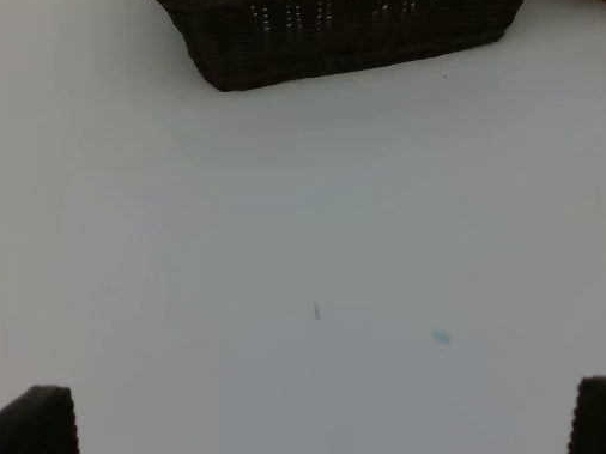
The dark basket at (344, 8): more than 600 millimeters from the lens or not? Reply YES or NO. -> NO
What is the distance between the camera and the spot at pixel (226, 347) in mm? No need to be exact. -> around 412 millimeters
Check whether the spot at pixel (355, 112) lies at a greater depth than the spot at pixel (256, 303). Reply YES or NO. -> YES
